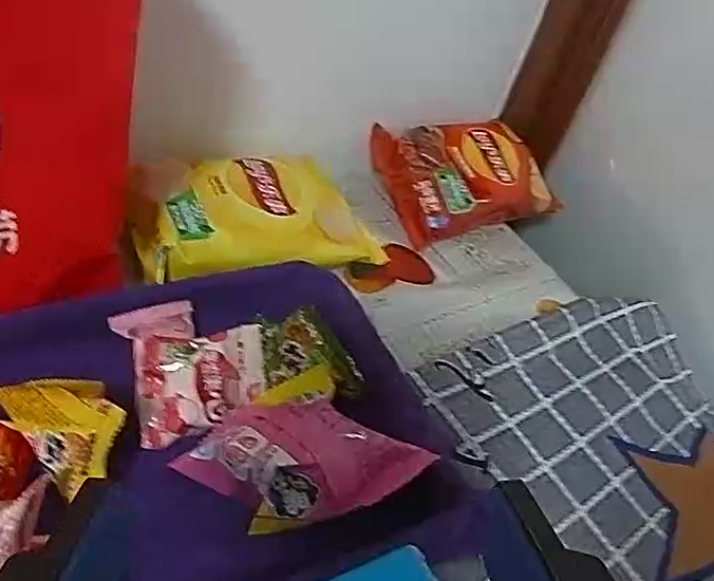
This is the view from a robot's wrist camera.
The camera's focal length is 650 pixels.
- Can you see whether point (688, 281) or point (35, 94) is farther from the camera?
- point (688, 281)
- Can you estimate how far point (688, 281) is from point (655, 252)?
- 47 mm
- For this image, determine the depth of point (655, 252).
- 619 mm
